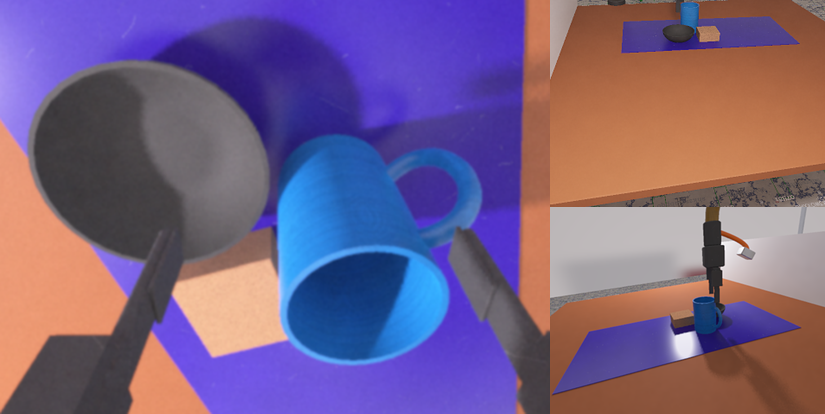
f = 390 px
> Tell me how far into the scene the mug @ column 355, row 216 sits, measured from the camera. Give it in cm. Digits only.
16.6
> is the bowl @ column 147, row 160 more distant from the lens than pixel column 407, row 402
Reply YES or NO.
NO.
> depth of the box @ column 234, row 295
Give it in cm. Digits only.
26.7
